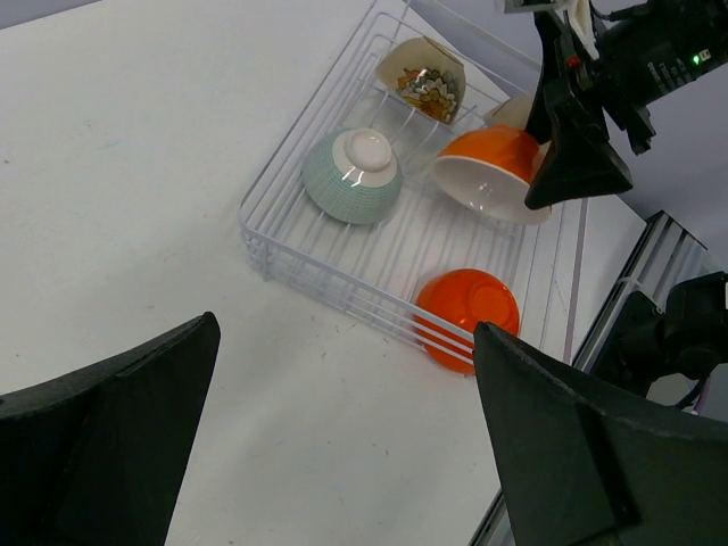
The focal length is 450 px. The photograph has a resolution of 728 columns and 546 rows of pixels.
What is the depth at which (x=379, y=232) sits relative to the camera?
20.04 inches

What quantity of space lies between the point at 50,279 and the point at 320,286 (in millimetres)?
239

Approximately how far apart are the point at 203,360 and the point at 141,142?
15.90 inches

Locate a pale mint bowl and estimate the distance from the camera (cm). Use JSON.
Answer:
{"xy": [354, 173], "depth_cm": 44.1}

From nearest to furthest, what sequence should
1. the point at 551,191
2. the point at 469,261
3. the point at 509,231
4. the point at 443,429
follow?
the point at 551,191 < the point at 443,429 < the point at 469,261 < the point at 509,231

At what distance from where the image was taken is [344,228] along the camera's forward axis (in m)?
0.497

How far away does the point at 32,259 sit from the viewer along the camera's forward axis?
15.00 inches

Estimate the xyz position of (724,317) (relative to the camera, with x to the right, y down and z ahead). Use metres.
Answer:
(0.340, 0.039, 0.413)

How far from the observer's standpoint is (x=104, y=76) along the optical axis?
1.560 ft

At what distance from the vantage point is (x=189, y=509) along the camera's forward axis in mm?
345

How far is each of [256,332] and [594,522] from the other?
1.219 ft

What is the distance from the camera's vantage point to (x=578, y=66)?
0.890 ft

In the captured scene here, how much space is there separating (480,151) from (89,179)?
36.6cm

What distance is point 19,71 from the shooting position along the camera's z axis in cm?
44.6

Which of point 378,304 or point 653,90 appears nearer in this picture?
point 653,90

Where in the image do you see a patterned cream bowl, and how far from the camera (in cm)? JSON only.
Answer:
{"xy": [422, 76], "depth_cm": 48.7}

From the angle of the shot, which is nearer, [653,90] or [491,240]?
[653,90]

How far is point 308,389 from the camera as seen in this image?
412 mm

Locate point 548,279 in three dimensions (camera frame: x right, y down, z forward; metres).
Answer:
(0.238, 0.004, 0.566)
